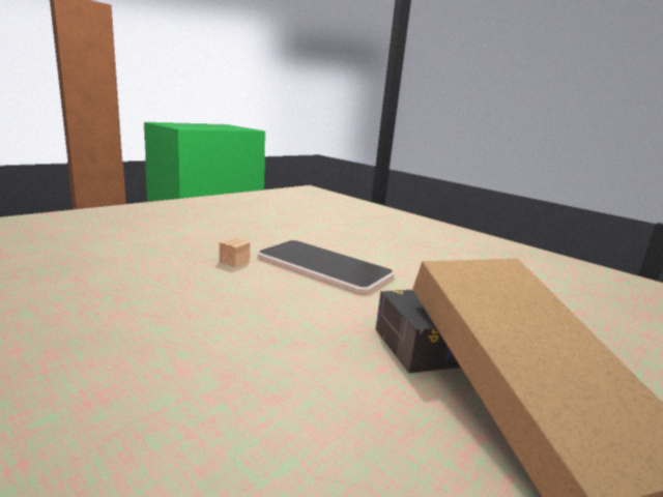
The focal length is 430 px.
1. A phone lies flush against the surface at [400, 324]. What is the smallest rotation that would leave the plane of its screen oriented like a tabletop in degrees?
90°.
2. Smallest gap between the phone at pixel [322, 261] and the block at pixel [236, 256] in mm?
14 millimeters.
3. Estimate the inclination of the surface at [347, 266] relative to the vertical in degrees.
90°.
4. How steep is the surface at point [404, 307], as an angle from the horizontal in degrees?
1°.
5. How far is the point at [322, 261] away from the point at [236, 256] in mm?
101 millimeters.
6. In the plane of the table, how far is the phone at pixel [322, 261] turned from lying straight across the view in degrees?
34°.
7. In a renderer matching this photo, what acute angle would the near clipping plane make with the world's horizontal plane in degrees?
71°.
